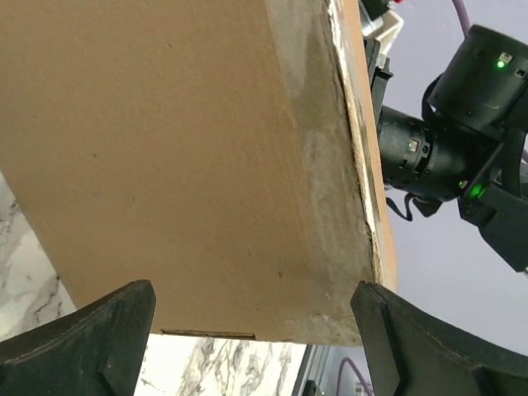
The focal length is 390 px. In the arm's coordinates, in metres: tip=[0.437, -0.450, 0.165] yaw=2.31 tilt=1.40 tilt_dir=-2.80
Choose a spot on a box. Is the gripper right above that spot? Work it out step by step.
Box: pixel (184, 145)
Spot straight below the gripper: (23, 306)
Error right in the image ≈ -0.024 m, after correcting for the viewing angle (in raw pixels, the point is right of the landing spot)
Error up in the image ≈ 0.055 m
Image right, in the arm's axes = (cos(yaw), sin(yaw)) = (cos(2.31), sin(2.31)) = (-0.674, 0.739)
Image up, in the arm's axes = (-sin(yaw), cos(yaw)) = (-0.739, -0.674)
Move = error right · image right + error up · image up = -0.024 · (-0.674, 0.739) + 0.055 · (-0.739, -0.674) = (-0.024, -0.055) m
Goal = tip + move = (0.437, -0.450) + (-0.024, -0.055) = (0.413, -0.505) m
Length of the move = √((-0.024)² + (-0.055)²) = 0.060 m
Lined up (within 0.02 m)? 0.060 ≥ 0.02, so no
